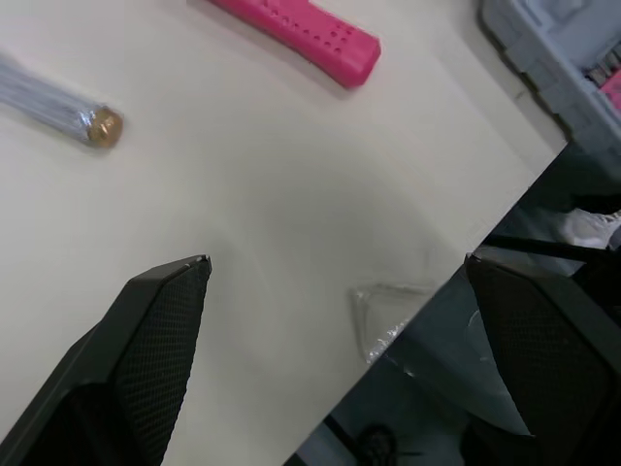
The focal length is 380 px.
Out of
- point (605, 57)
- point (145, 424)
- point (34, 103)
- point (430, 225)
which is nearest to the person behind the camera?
point (145, 424)

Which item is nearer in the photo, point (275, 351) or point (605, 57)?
point (275, 351)

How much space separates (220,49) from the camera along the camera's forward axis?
15.3cm

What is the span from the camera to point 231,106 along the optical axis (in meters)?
0.150

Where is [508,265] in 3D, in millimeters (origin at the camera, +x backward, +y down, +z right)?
(-84, 7, 45)

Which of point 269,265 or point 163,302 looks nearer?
point 163,302

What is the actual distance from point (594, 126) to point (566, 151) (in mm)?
21

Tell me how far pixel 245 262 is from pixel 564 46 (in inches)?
7.33

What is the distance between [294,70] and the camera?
15.8cm

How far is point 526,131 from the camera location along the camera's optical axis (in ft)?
0.594

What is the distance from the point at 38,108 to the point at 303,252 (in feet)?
0.347

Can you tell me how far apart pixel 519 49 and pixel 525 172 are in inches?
2.20

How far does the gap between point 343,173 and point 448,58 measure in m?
0.081

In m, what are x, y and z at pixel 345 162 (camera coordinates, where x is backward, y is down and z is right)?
(-0.157, -0.029, 0.015)

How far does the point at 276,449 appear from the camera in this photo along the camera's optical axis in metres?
0.130

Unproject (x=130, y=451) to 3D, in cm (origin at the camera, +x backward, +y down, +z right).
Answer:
(-6.1, 3.5, -2.8)

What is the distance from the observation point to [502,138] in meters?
0.177

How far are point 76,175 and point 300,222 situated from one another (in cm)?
8.1

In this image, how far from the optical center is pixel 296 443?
0.134m

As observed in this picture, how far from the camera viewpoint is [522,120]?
182 mm

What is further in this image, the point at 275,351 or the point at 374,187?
the point at 374,187

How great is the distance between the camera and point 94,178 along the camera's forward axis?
0.134 meters

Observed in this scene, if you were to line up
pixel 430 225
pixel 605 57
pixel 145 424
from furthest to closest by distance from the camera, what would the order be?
pixel 605 57 > pixel 430 225 > pixel 145 424
